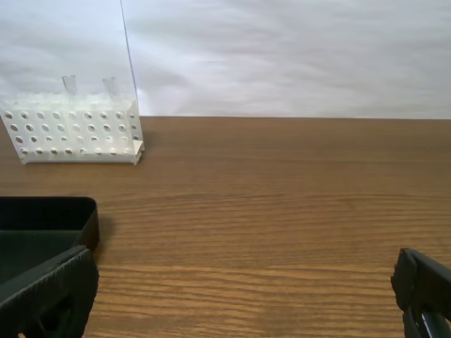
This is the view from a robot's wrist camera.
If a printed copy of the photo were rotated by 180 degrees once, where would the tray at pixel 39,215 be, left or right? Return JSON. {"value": "right"}
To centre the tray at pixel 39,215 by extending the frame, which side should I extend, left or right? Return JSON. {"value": "left"}
